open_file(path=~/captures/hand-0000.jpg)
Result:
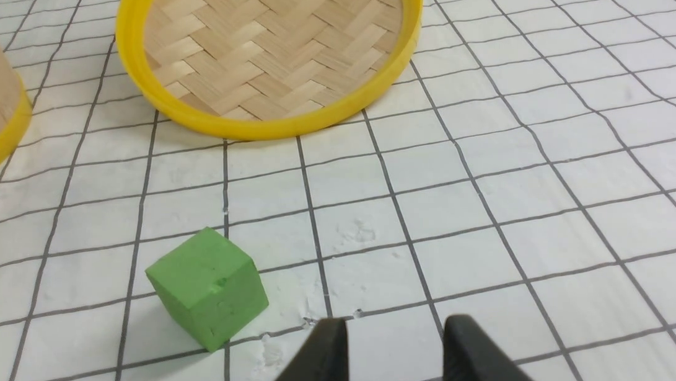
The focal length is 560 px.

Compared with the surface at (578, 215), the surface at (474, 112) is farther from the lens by three inches.
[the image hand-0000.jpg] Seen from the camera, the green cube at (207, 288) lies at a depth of nine inches.
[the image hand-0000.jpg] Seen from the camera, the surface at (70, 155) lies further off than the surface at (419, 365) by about six inches.
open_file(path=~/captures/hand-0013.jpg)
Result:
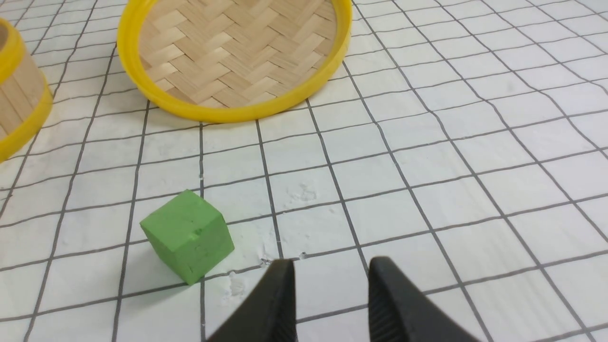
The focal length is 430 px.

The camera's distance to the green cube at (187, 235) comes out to nine inches.
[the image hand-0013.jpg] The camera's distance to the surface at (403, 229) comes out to ten inches.
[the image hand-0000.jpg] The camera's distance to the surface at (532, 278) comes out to ten inches.
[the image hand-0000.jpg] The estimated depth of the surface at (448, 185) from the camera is twelve inches.
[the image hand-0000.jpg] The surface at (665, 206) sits eleven inches from the camera.
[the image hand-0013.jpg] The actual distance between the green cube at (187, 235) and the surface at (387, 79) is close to ten inches.
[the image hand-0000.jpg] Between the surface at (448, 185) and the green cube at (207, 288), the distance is six inches.
